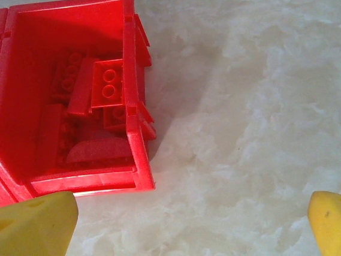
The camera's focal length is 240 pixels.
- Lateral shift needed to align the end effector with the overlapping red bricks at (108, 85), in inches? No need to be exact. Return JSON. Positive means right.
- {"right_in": -3}
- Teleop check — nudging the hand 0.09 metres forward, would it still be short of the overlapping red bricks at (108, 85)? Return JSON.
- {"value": true}
